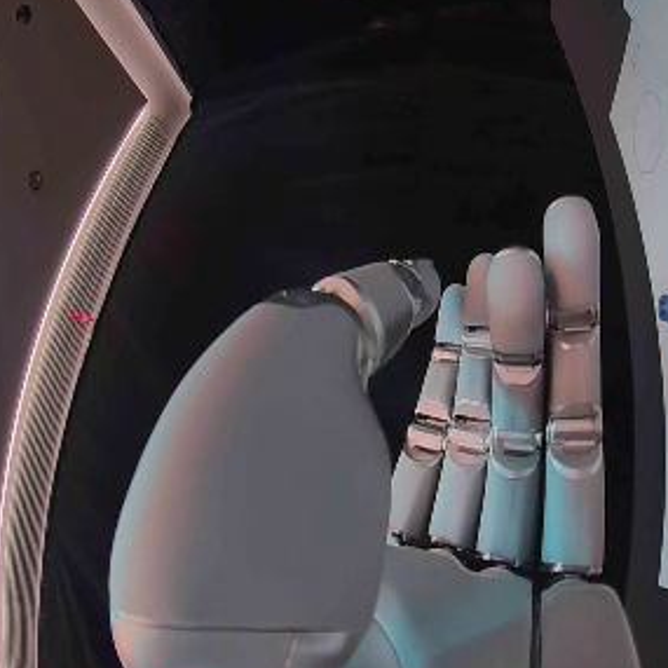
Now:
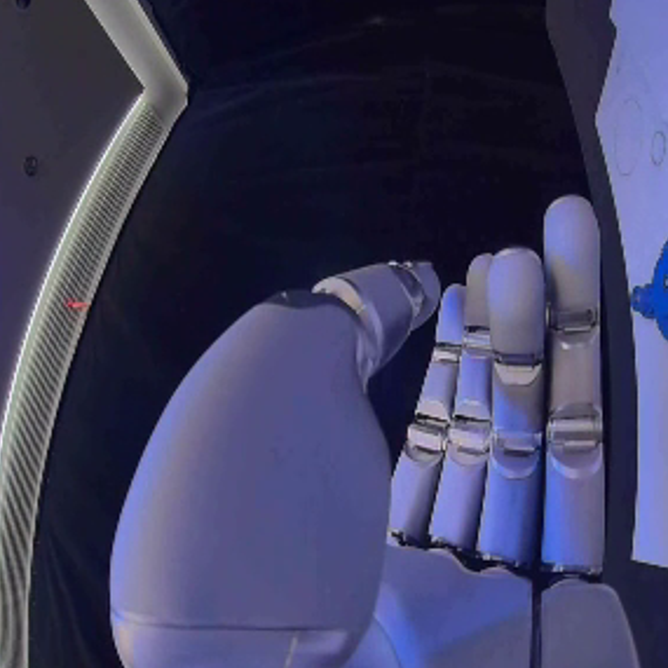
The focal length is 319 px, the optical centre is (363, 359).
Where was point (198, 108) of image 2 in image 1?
[201, 119]
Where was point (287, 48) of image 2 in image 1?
[289, 55]
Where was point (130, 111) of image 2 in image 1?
[133, 123]
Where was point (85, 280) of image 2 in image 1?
[91, 293]
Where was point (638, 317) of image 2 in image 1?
[665, 327]
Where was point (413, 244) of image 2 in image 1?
[416, 245]
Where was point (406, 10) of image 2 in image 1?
[408, 12]
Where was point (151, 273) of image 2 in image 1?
[157, 285]
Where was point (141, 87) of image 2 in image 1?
[144, 99]
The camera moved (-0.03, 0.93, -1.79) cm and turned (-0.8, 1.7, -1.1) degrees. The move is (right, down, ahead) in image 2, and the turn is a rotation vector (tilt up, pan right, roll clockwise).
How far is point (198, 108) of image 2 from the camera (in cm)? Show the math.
In image 1: (201, 119)
Lens distortion: too large to triangulate
Depth by eye ≈ 135.7 cm
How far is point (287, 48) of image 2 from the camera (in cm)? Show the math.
In image 1: (289, 55)
Lens distortion: too large to triangulate
Depth by eye ≈ 122.8 cm
